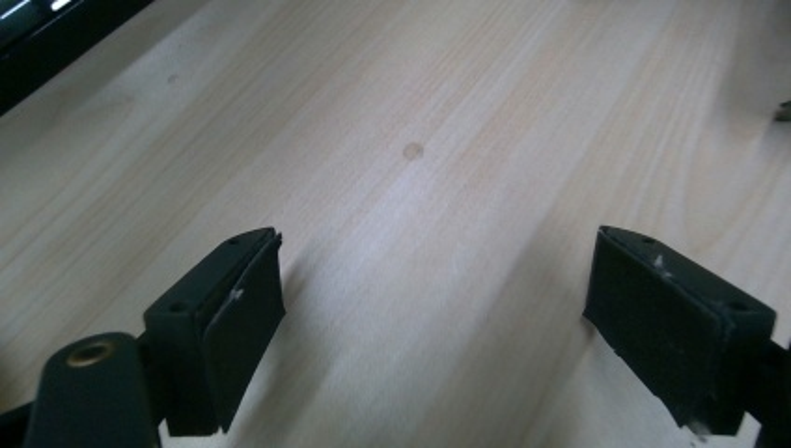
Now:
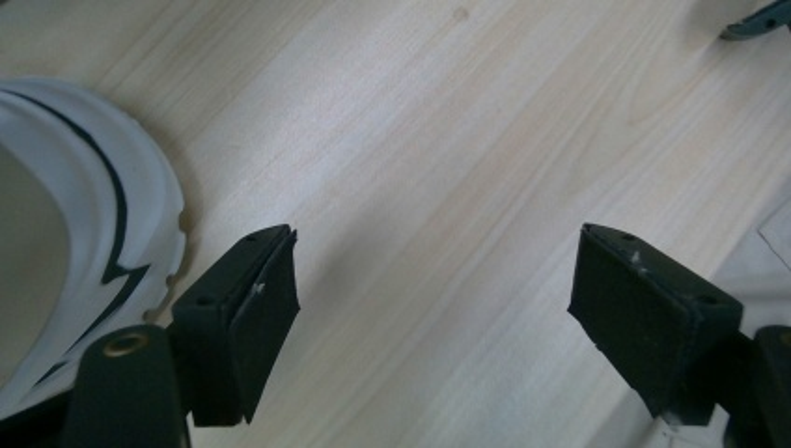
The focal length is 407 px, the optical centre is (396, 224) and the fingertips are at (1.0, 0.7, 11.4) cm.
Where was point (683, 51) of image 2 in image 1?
[734, 143]
